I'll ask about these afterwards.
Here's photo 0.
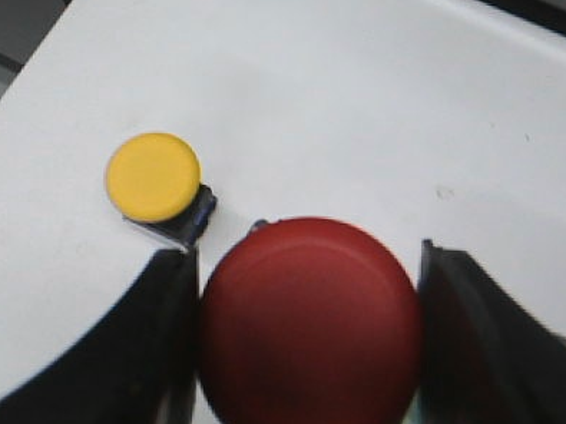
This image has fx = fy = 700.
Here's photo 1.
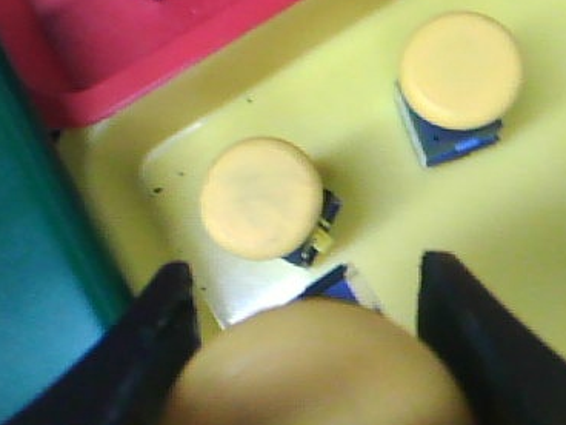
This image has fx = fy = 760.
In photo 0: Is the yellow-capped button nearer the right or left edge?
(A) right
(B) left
(B) left
